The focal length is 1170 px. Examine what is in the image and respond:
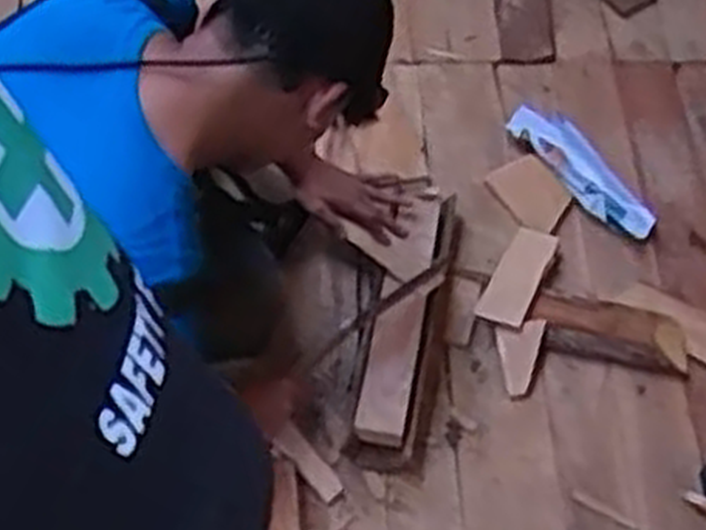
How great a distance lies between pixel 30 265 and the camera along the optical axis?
0.792 feet

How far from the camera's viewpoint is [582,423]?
1.515 metres

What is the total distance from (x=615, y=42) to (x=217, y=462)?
5.825ft

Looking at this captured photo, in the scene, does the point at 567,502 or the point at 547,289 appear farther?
the point at 547,289

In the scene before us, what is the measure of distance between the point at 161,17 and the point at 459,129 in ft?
2.260

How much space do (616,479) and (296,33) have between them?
0.716 m

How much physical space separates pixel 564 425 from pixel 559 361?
8.9 cm

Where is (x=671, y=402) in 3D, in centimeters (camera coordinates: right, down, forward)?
(41.1, 17.7, 154.3)

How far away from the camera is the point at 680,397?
154.2 cm

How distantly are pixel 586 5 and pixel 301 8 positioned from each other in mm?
966

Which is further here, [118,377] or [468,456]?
[468,456]

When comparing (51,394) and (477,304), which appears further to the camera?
(477,304)

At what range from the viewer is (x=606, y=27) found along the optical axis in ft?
6.339

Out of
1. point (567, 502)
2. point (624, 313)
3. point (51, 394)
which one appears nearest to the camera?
point (51, 394)

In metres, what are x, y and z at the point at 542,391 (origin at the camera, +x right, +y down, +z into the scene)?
(0.246, 0.164, 1.537)

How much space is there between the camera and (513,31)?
192.0 centimetres

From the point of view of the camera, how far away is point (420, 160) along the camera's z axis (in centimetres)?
174.0

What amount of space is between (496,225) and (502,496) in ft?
1.334

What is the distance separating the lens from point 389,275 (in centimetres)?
156.0

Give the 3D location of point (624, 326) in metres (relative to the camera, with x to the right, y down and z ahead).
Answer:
(0.358, 0.081, 1.573)

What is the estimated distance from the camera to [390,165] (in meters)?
1.698

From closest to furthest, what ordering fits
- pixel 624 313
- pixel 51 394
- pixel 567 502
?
pixel 51 394
pixel 567 502
pixel 624 313

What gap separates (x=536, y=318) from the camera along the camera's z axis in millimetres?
1574
